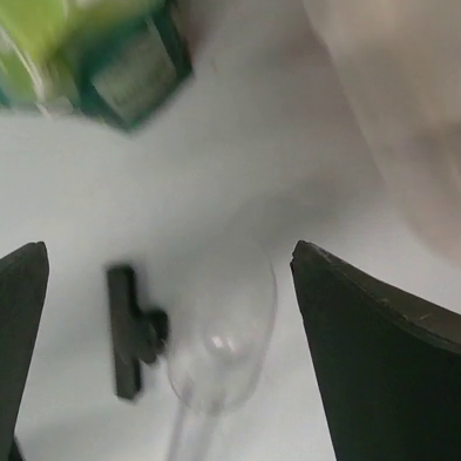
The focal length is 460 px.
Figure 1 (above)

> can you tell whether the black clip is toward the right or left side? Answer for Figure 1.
left
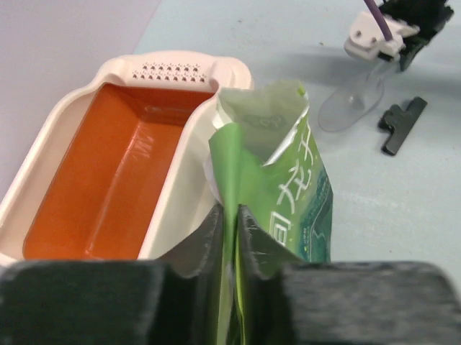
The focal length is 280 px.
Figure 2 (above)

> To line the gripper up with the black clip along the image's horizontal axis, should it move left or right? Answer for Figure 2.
right
